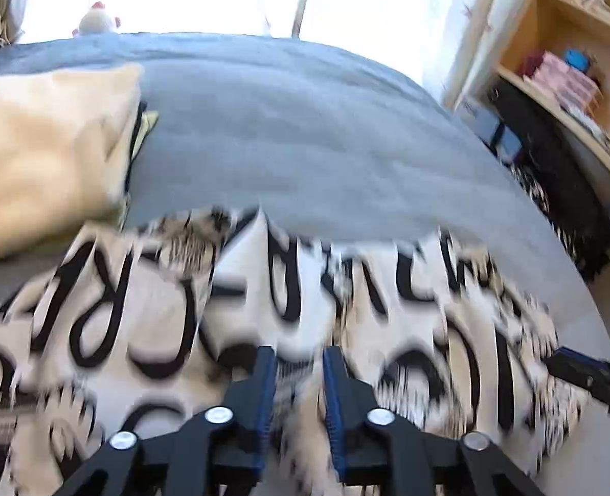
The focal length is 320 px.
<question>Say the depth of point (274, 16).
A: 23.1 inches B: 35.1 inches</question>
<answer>B</answer>
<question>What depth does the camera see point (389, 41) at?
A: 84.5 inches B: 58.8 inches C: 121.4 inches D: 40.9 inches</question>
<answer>D</answer>
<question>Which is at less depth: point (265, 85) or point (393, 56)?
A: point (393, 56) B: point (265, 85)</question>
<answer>B</answer>
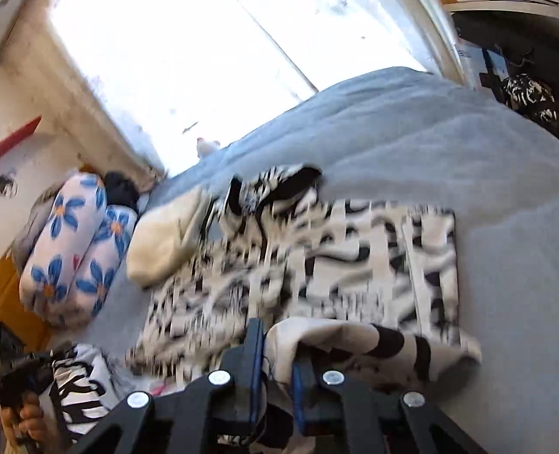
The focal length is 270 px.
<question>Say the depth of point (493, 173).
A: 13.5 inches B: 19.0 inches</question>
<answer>A</answer>
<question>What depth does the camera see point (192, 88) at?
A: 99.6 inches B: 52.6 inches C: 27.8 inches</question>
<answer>B</answer>
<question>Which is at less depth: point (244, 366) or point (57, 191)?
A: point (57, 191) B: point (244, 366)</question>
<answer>B</answer>
